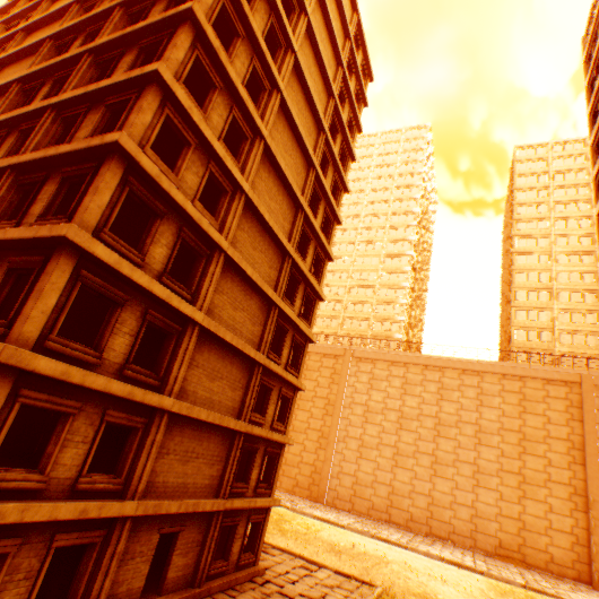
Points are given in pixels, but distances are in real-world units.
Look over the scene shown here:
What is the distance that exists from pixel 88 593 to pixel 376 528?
1139 inches

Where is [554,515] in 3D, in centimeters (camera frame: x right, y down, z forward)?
(2329, 1981, 3285)

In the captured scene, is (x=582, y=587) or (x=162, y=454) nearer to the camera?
(x=162, y=454)

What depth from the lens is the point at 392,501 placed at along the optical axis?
3809cm

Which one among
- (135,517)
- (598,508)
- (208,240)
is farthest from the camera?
(598,508)

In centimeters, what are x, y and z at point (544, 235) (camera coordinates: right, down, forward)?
(3626, -942, 5421)

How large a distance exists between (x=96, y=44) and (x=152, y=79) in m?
5.49

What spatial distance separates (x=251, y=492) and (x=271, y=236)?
12.5 m

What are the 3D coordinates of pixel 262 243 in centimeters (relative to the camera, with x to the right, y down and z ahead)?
(-176, -265, 1730)

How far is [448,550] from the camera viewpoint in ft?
99.2

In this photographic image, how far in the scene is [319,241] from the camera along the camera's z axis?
2298 centimetres

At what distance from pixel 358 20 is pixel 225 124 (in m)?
20.8

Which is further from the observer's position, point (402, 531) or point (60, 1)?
point (402, 531)

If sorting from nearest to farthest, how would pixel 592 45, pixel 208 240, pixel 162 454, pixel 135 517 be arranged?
pixel 135 517
pixel 162 454
pixel 208 240
pixel 592 45

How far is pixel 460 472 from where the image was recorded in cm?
3698

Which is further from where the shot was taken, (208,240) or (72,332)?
(72,332)

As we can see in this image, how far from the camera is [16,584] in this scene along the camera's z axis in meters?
8.18

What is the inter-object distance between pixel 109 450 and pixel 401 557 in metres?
22.0

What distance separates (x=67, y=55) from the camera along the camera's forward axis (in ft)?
49.5

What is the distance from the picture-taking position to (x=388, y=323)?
188 ft

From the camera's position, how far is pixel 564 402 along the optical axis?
119 feet

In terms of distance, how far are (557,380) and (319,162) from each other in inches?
1330

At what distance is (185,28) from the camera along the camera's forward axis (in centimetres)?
1227
